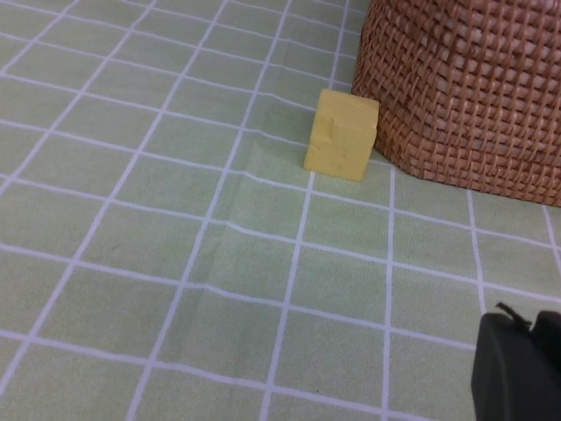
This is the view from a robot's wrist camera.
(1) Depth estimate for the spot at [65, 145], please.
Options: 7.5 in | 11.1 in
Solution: 11.1 in
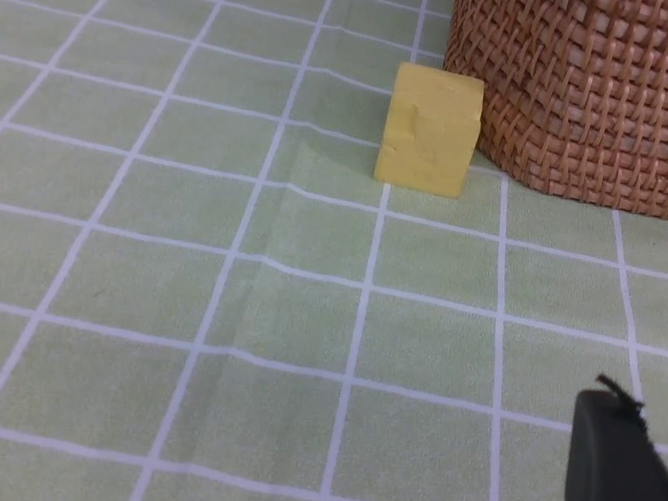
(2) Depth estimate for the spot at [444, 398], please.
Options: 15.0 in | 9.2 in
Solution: 9.2 in
